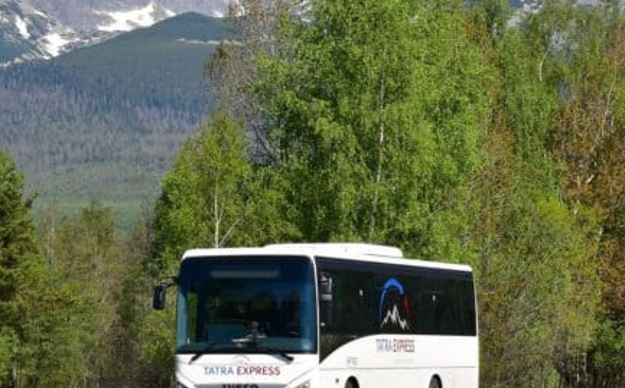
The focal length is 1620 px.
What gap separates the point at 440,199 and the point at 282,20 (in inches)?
409

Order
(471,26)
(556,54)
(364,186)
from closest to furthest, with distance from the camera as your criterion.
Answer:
(364,186), (471,26), (556,54)

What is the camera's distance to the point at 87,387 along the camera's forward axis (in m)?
36.5

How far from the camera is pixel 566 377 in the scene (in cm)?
7129

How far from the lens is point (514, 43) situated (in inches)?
2737

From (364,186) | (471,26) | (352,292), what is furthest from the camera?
(471,26)

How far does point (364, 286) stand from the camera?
3302 cm

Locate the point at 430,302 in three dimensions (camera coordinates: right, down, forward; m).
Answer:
(2.65, 2.43, 36.54)

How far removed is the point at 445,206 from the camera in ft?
164

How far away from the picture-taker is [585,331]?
6020cm

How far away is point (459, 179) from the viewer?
1944 inches

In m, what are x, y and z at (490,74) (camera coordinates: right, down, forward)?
(5.94, -4.01, 54.45)

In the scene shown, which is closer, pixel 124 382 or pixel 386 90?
pixel 124 382

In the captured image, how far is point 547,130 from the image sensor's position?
6987cm

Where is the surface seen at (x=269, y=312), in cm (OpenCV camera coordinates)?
(-83, 226, 3108)

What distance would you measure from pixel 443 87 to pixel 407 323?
1718cm

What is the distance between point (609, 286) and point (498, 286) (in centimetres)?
1414

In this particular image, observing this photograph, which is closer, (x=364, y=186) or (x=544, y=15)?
(x=364, y=186)

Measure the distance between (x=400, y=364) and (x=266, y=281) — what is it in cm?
474

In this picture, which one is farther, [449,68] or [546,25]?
[546,25]

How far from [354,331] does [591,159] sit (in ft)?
127

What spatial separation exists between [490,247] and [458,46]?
681cm

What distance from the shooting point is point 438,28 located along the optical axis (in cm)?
5263
